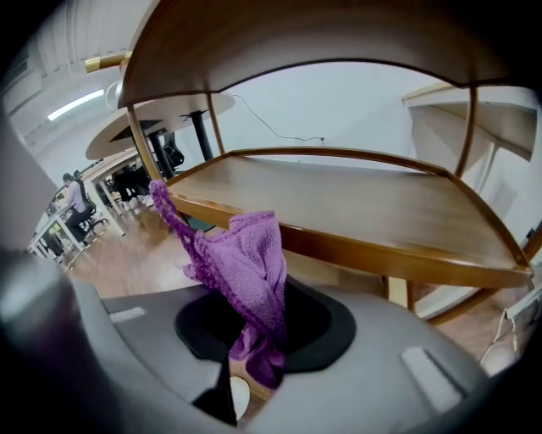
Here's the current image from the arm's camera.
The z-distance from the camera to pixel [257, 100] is 86.5 centimetres.
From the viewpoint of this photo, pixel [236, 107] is 97.8 centimetres away.
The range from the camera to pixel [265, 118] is 95.2 centimetres.
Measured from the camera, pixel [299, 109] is 79.0 centimetres away.
